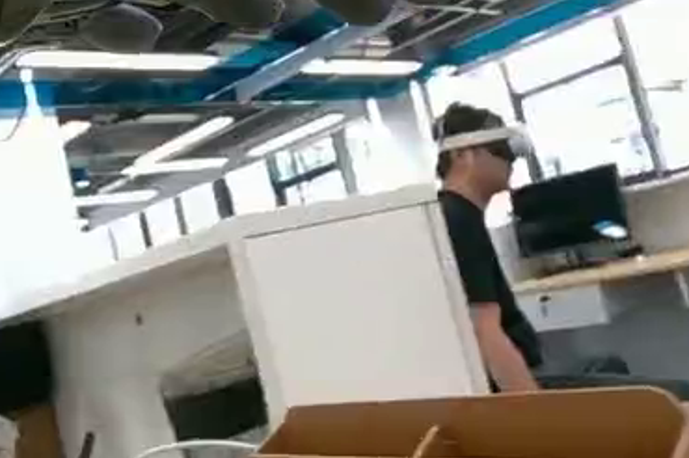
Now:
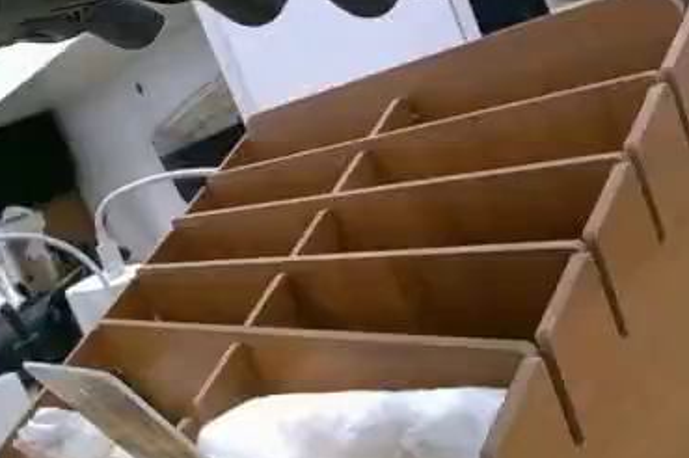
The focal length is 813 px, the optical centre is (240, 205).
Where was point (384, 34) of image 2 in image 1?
[394, 327]
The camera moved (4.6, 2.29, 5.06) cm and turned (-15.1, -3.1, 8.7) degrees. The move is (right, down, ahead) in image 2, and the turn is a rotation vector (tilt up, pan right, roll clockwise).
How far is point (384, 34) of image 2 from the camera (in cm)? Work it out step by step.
Match in image 1: (394, 327)
Lens distortion: small
Without the rotation = (394, 327) rotated by (15.1, 3.1, -8.7) degrees = (441, 84)
Parallax in x = 441 − 384 = 57 px
Pixels from centre = 441 − 240 = 201 px
Depth = (focal length × move right − pixels from centre × move ahead) ÷ parallax = (813 × 4.6 − 201 × 5.06) ÷ 57 = (3739.8 − 1017.06) ÷ 57 = 2722.74 ÷ 57 = 47.8 cm
